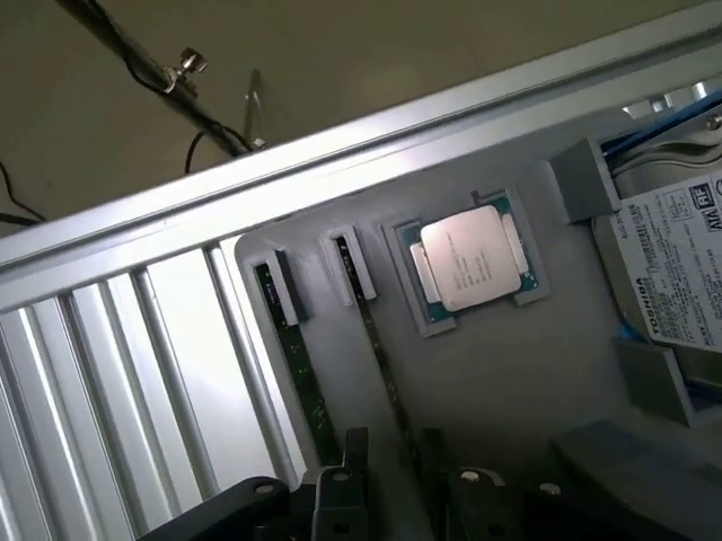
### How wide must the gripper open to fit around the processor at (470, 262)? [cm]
About 4.0 cm

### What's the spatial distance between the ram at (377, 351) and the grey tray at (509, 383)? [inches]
About 2.6 in

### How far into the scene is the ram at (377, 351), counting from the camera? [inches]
About 8.5 in

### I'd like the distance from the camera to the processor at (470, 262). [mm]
About 203 mm

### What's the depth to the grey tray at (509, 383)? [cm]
About 21.6 cm

